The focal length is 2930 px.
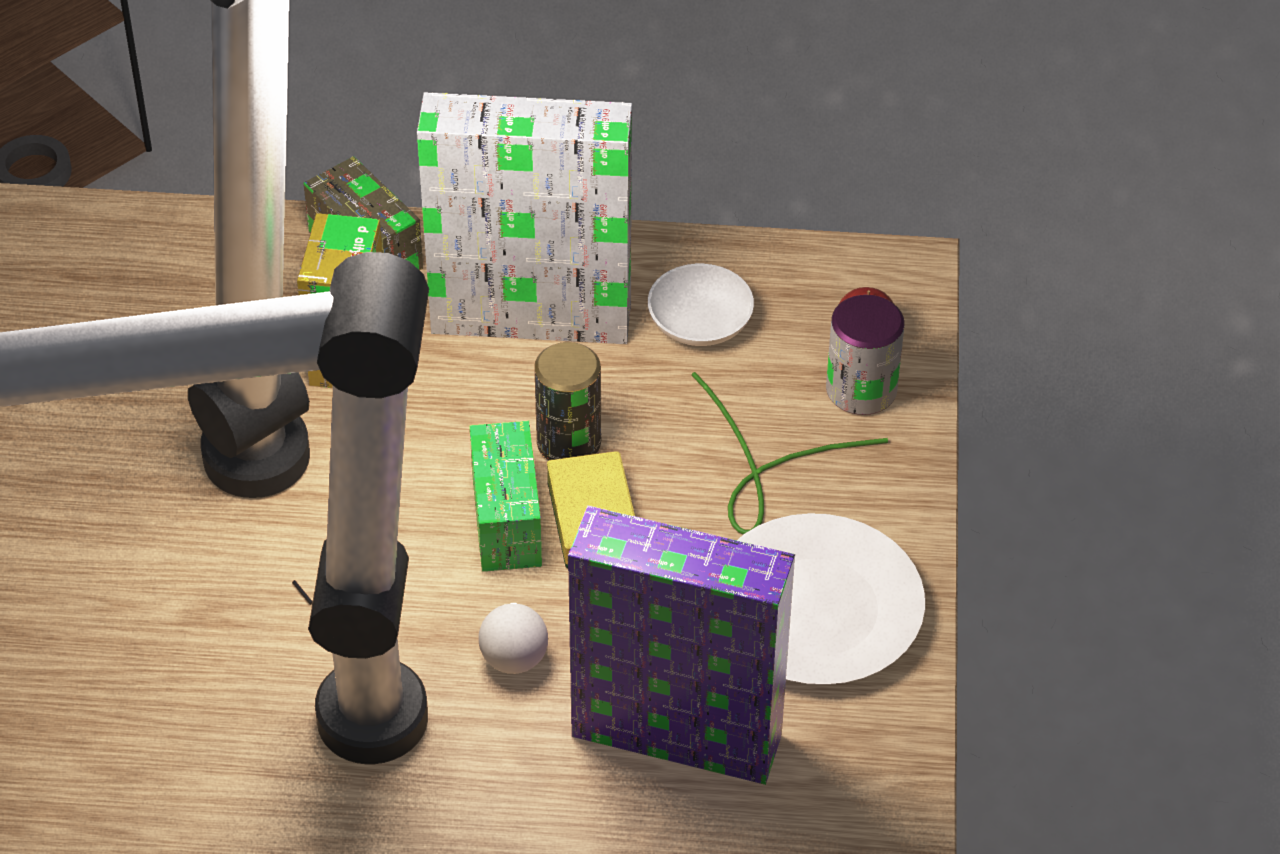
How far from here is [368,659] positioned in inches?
104.30

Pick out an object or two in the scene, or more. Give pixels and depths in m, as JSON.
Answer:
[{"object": "can", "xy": [864, 354], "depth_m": 2.952}]

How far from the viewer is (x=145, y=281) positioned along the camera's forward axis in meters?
3.145

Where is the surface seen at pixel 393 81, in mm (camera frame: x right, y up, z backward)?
(-377, 528, -4482)

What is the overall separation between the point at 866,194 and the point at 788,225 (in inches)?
5.28

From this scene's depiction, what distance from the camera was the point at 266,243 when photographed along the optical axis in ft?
8.721

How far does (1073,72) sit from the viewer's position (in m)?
4.505

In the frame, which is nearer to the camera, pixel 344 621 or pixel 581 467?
pixel 344 621

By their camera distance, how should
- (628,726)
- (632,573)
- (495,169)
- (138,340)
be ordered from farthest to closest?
(495,169) > (628,726) > (632,573) > (138,340)

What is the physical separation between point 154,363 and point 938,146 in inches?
87.66

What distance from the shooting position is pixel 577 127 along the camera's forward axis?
288.0cm

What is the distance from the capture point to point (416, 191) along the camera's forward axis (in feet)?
14.196

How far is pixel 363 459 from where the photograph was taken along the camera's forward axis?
243.4 centimetres

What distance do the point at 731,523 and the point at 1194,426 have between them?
1302 mm

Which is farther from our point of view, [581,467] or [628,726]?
[581,467]

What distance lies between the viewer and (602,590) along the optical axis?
101.44 inches

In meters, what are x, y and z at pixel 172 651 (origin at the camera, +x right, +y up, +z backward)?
(-0.450, -0.216, -2.825)

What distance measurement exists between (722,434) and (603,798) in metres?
0.460
